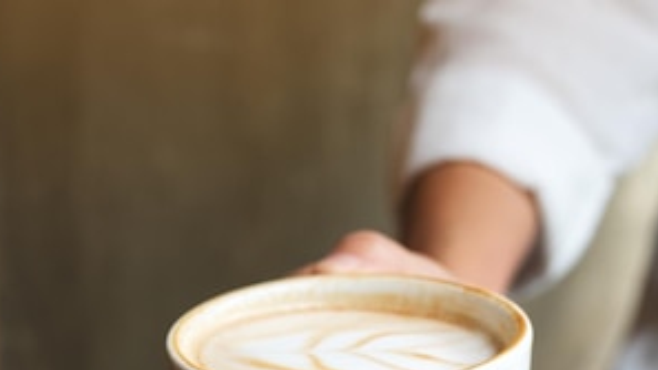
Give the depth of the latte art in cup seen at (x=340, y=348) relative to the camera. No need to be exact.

0.56 m.

